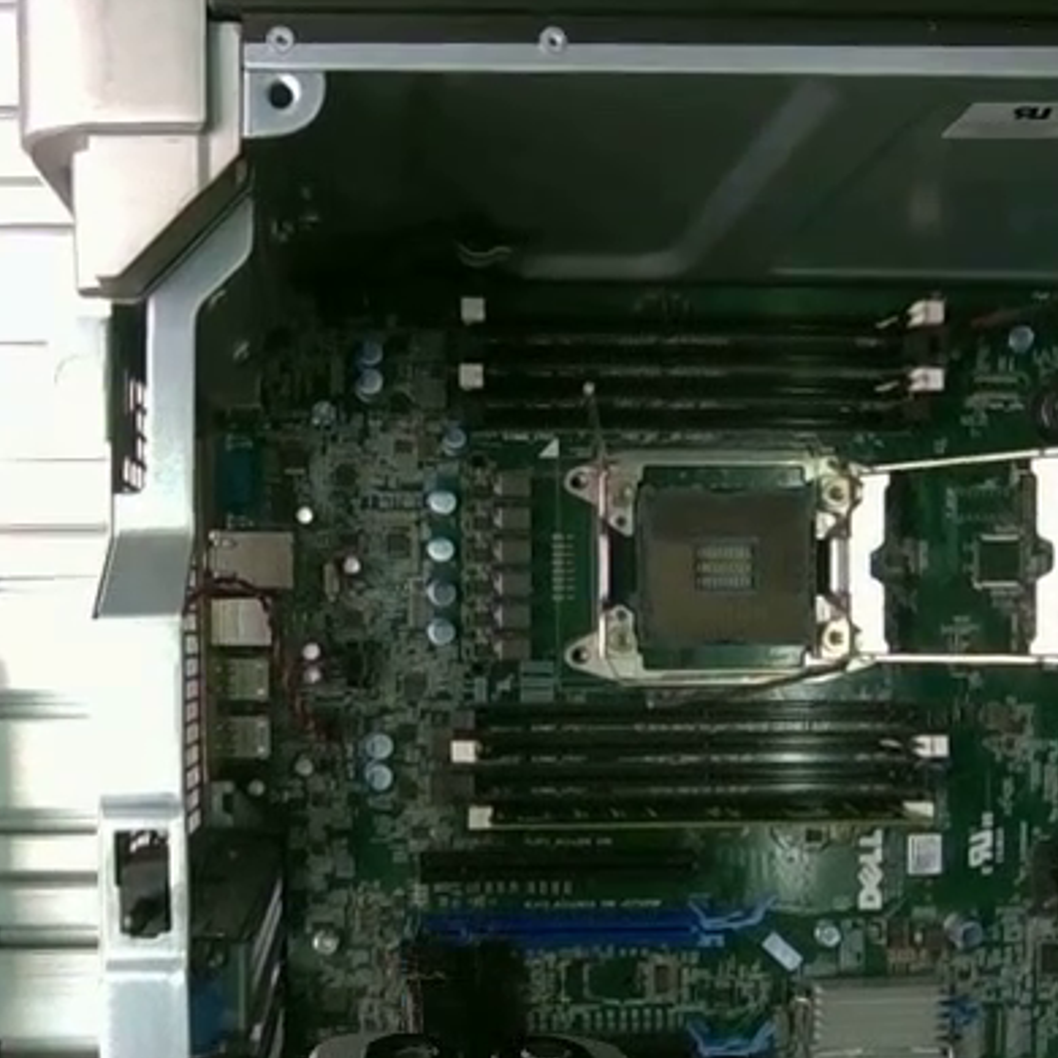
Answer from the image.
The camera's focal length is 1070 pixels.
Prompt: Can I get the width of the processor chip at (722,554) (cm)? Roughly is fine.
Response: 6 centimeters

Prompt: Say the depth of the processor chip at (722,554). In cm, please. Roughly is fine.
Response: 34 centimeters

